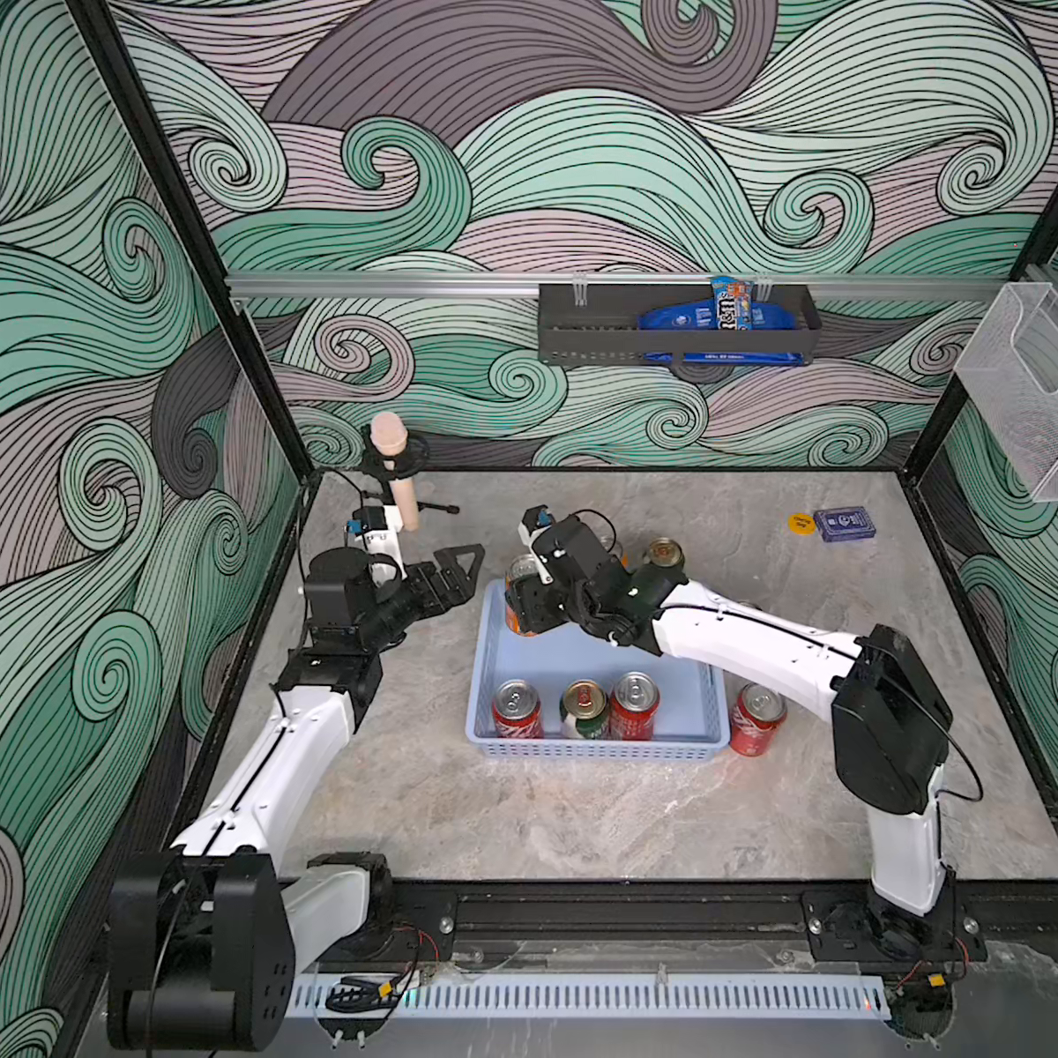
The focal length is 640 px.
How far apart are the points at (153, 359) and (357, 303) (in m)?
0.300
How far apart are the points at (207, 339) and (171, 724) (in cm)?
56.3
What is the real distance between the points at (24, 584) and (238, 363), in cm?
52.1
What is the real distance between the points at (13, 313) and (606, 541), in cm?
81.8
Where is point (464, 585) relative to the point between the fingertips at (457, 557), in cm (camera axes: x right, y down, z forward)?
2.6, 2.7, -9.3
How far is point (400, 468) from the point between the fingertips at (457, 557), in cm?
18.7
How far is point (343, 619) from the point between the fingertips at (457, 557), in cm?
22.1
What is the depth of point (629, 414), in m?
1.193
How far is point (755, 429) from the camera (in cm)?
121.6
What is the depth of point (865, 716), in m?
0.469
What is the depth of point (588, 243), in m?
0.933
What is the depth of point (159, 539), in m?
0.852
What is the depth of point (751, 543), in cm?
112.7
